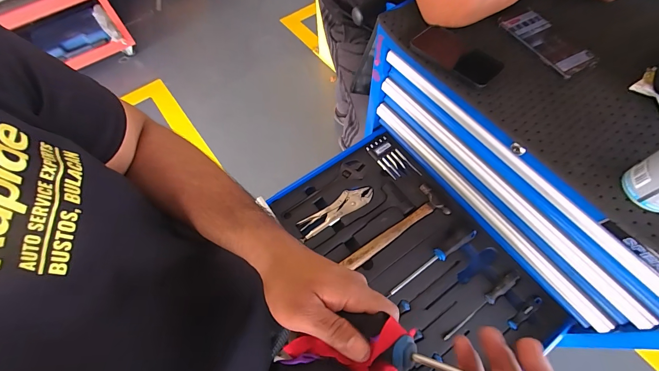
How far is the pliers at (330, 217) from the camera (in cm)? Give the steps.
Edges: (300, 230), (371, 187)
Actual size across the view ≈ 20.0 cm
Size in the image = sqrt((371 - 300)^2 + (230 - 187)^2) = 83 px
Focal length ≈ 310 px
Depth = focal length * actual size / size in the image = 310 * 20.0 / 83 = 74.7 cm
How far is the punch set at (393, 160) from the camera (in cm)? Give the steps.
Edges: (380, 135), (420, 176)
Actual size across the view ≈ 15.0 cm
Size in the image = sqrt((420 - 380)^2 + (176 - 135)^2) = 57 px
Depth = focal length * actual size / size in the image = 310 * 15.0 / 57 = 81.6 cm
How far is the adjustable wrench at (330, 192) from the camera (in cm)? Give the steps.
Edges: (274, 208), (367, 169)
Actual size across the view ≈ 25.5 cm
Size in the image = sqrt((367 - 274)^2 + (208 - 169)^2) = 101 px
Depth = focal length * actual size / size in the image = 310 * 25.5 / 101 = 78.3 cm
